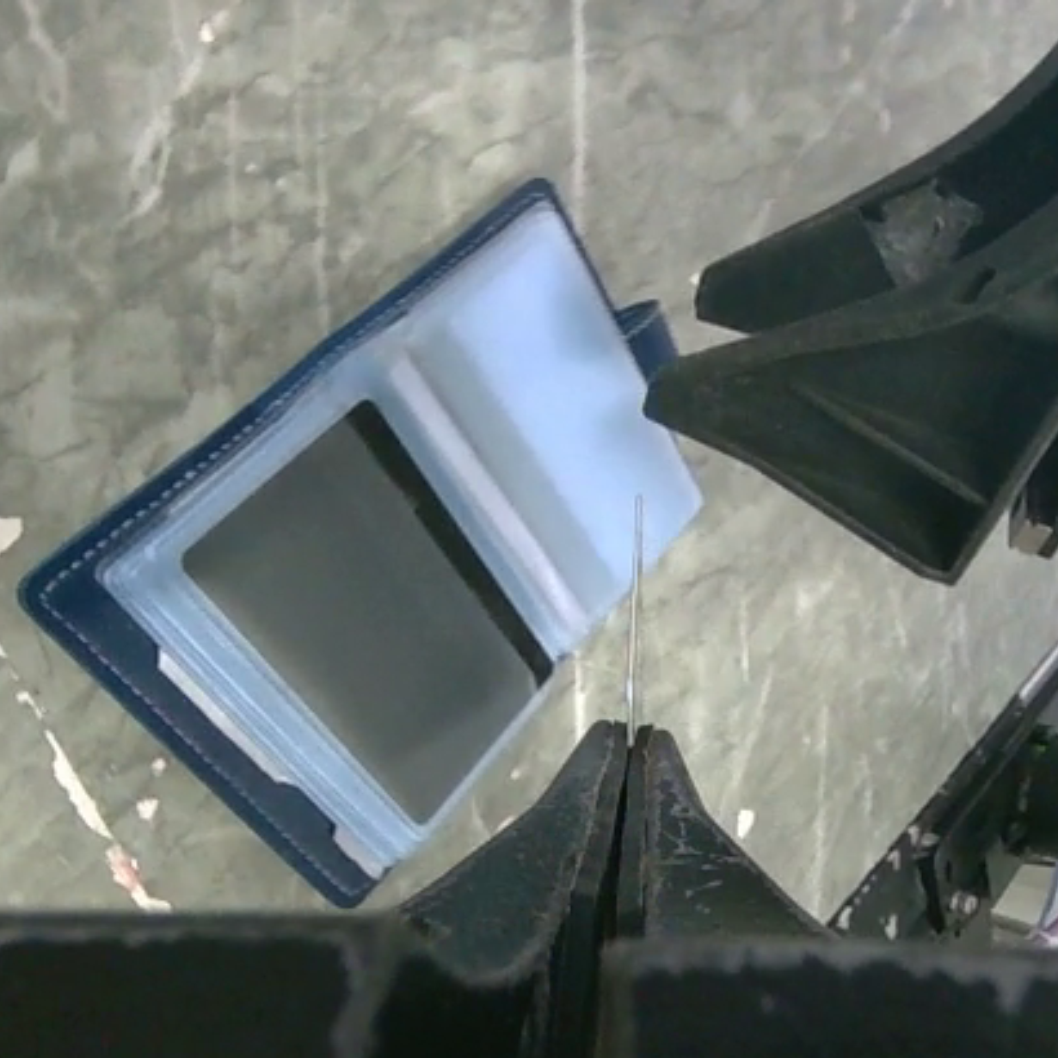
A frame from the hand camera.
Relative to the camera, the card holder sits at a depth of 21.6 cm.
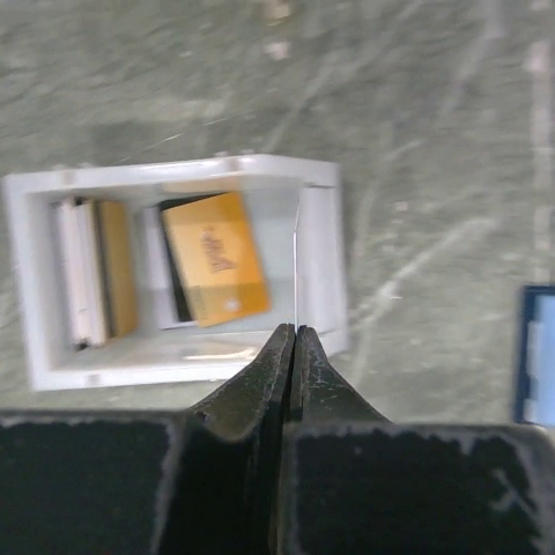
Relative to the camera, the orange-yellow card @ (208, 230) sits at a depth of 31.6 cm.
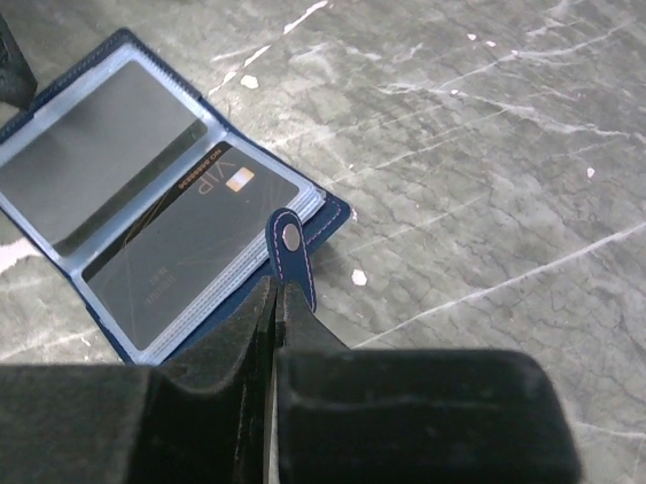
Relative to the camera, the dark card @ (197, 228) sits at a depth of 19.2 cm.
